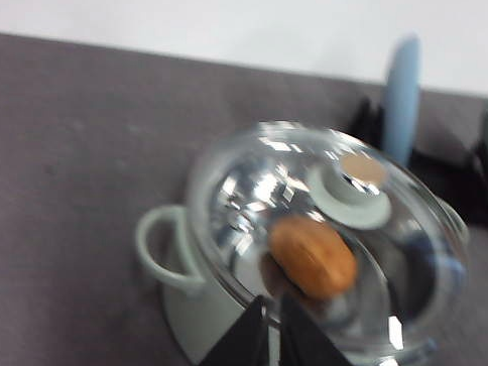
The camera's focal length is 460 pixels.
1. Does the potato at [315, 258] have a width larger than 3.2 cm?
Yes.
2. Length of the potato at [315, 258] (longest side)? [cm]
8.7 cm.
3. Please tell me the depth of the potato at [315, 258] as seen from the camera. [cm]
40.4 cm.
